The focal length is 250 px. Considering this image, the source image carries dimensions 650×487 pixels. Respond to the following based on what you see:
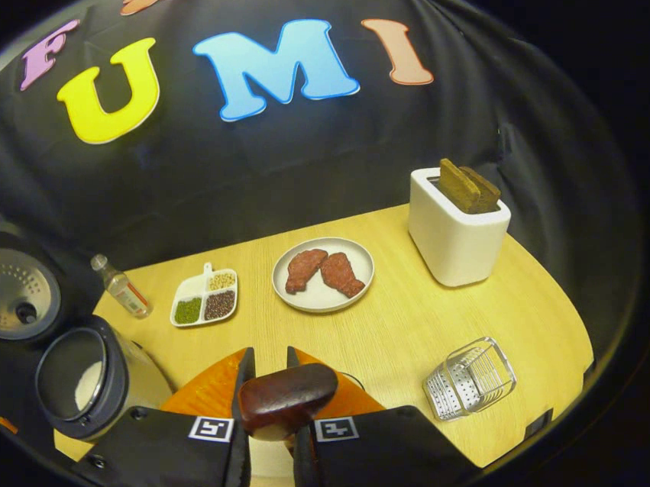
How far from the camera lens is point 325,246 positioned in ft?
1.97

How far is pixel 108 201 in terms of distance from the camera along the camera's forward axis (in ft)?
1.67

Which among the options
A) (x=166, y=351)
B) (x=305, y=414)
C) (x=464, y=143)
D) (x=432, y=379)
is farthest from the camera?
(x=464, y=143)

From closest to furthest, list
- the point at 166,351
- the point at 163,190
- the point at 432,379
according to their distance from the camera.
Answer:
the point at 432,379 → the point at 166,351 → the point at 163,190

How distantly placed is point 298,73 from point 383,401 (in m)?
0.80

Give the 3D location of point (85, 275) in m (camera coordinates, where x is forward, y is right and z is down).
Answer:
(0.588, -0.889, 0.137)

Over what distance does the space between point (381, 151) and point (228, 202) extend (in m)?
0.49

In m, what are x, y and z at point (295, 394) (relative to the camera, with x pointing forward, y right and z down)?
(0.067, -0.007, 0.056)

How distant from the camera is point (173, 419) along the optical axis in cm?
4.9

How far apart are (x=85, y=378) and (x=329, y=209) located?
0.81 metres

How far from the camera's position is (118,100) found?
36.2 centimetres

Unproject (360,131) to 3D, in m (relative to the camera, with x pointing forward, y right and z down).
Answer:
(0.649, 0.121, -0.366)

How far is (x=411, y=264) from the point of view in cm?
52.3

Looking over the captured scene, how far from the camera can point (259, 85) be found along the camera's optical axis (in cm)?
49.2

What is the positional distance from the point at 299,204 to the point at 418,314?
48.7cm

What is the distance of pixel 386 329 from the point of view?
0.39 metres

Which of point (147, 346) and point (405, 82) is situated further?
point (405, 82)

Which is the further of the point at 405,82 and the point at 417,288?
the point at 405,82

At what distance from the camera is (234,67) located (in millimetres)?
440

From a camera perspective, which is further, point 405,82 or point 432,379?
point 405,82

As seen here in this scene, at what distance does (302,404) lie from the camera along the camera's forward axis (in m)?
0.06

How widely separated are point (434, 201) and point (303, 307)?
1.050 feet

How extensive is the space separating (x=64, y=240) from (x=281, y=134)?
854 mm
